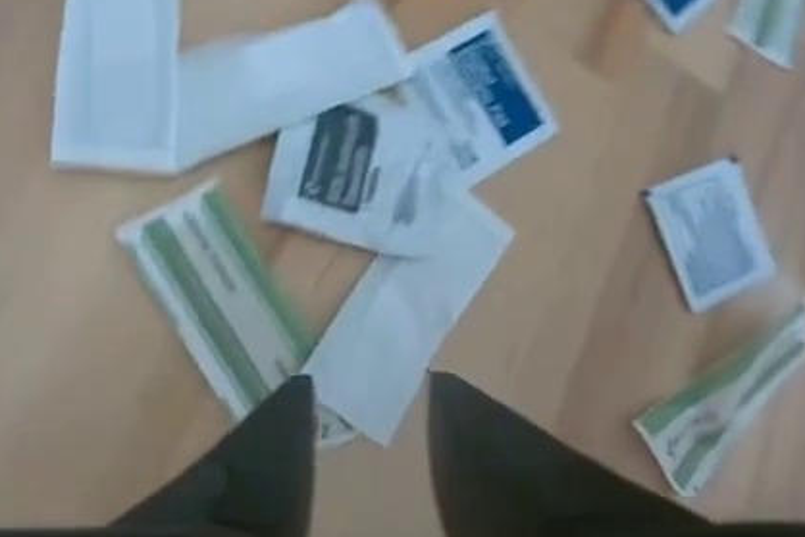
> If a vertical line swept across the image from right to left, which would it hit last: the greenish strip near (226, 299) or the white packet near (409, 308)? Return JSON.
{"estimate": "the greenish strip"}
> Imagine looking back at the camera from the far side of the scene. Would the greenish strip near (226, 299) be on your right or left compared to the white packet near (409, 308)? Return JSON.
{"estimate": "right"}
